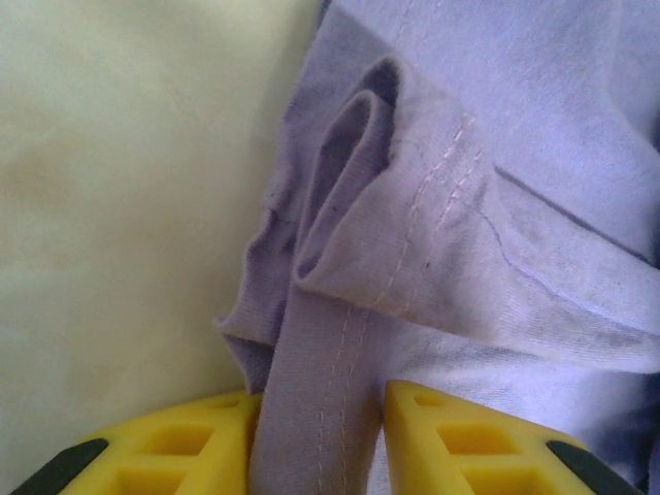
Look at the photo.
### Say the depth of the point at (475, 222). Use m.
approx. 0.078 metres

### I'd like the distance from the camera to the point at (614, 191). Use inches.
approx. 4.8 inches

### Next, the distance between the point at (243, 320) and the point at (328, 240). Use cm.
approx. 2.2 centimetres

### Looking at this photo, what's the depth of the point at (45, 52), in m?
approx. 0.058 metres

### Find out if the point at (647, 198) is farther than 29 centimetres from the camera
no

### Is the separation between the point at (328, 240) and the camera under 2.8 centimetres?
no

